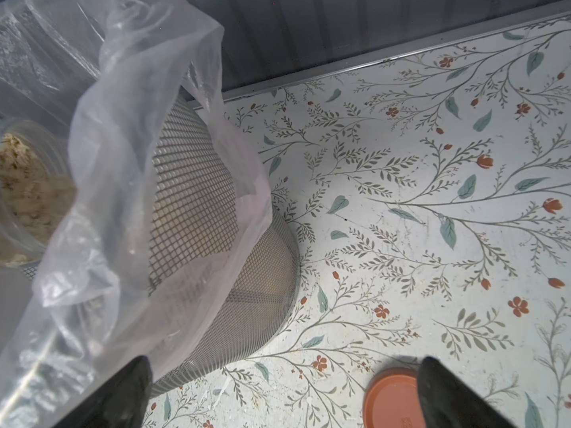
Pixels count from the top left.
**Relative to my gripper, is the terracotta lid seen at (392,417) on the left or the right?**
right

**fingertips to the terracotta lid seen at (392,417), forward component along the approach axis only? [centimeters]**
9.7 cm

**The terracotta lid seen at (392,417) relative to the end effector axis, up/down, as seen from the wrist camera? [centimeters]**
20.0 cm down

